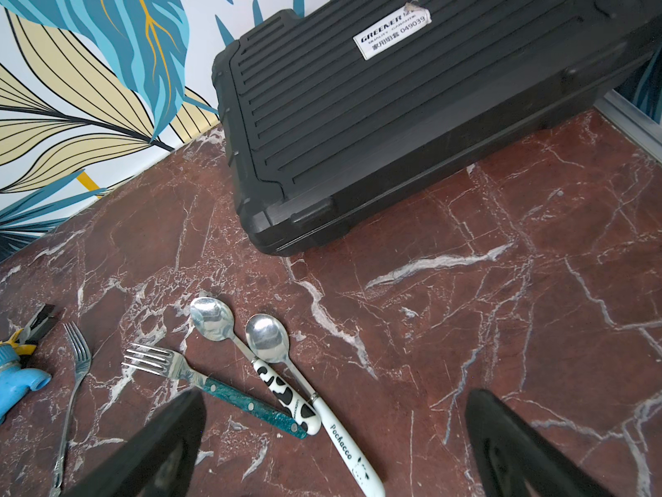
The depth at the white-handled spoon located at 341,435 is 8.7 in.
The depth at the cow-patterned spoon located at 277,382 is 10.0 in.
The depth at the surface at 68,80 is 14.4 in.
The depth at the teal-handled fork located at 217,387 is 10.8 in.
The depth at the surface at 76,195 is 19.5 in.
